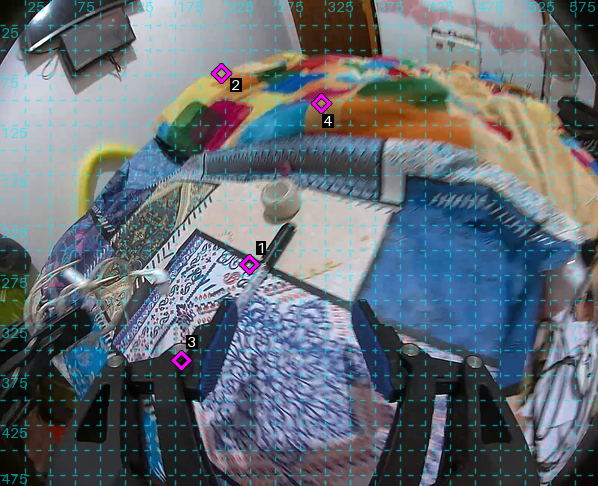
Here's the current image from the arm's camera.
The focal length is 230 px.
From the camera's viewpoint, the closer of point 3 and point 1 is point 3.
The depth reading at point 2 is 557 mm.
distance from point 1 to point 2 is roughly 695 mm
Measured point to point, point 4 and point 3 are 331 mm apart.
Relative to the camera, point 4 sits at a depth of 278 mm.
